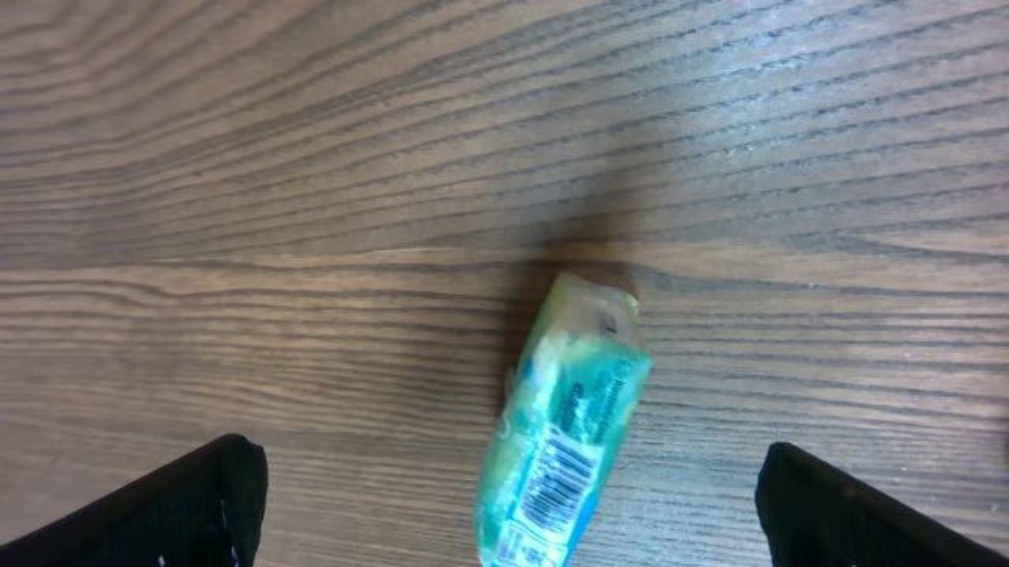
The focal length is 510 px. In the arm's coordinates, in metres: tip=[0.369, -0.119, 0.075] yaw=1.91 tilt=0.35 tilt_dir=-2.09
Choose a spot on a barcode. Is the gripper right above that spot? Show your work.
Barcode: at (558, 485)
Spot straight below the gripper: (532, 397)
Offset right in the image ≈ 0.007 m
Offset up in the image ≈ -0.025 m
Image right, in the arm's axes = (cos(yaw), sin(yaw)) = (cos(1.91), sin(1.91)) = (-0.333, 0.943)
Image up, in the arm's axes = (-sin(yaw), cos(yaw)) = (-0.943, -0.333)
Move = offset right × image right + offset up × image up = 0.007 × (-0.333, 0.943) + (-0.025) × (-0.943, -0.333) = (0.021, 0.015) m
Goal = tip + move = (0.369, -0.119) + (0.021, 0.015) = (0.390, -0.104) m
Distance to move = √(0.021² + 0.015²) = 0.026 m
Lined up (within 0.02 m)? 0.026 ≥ 0.02, so no
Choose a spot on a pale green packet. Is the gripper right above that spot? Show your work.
Pale green packet: at (584, 369)
Spot straight below the gripper: (532, 397)
Offset right in the image ≈ 0.012 m
Offset up in the image ≈ 0.008 m
Image right, in the arm's axes = (cos(yaw), sin(yaw)) = (cos(1.91), sin(1.91)) = (-0.333, 0.943)
Image up, in the arm's axes = (-sin(yaw), cos(yaw)) = (-0.943, -0.333)
Move = offset right × image right + offset up × image up = 0.012 × (-0.333, 0.943) + 0.008 × (-0.943, -0.333) = (-0.012, 0.009) m
Goal = tip + move = (0.369, -0.119) + (-0.012, 0.009) = (0.357, -0.110) m
Distance to move = √((-0.012)² + 0.009²) = 0.015 m
Lined up (within 0.02 m)? 0.015 < 0.02, so yes
